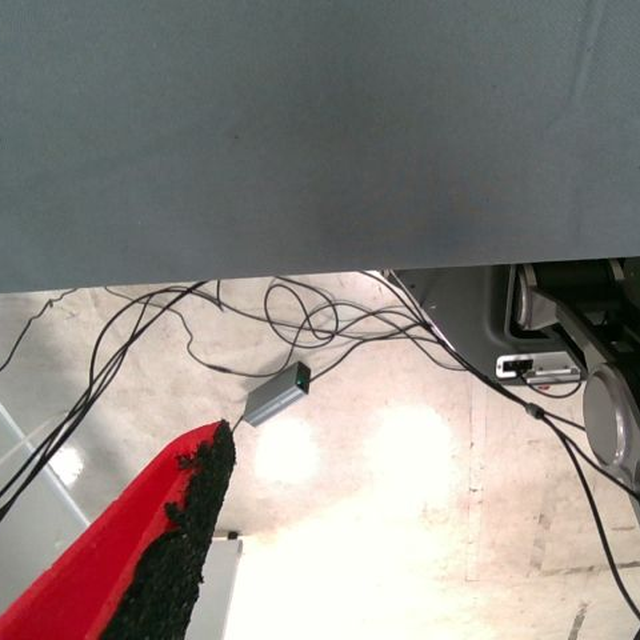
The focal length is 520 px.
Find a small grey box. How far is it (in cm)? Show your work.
Location: (287, 387)
Opposite edges: (245, 415), (310, 373)
Span in the image = sqrt((310 - 245)^2 + (415 - 373)^2) = 77 px
True span ≈ 21.5 cm
Depth = focal length * true span / span in the image = 520 * 21.5 / 77 = 145.2 cm
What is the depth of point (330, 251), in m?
0.23
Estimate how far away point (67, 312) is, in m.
1.32
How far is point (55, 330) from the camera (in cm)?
135.8
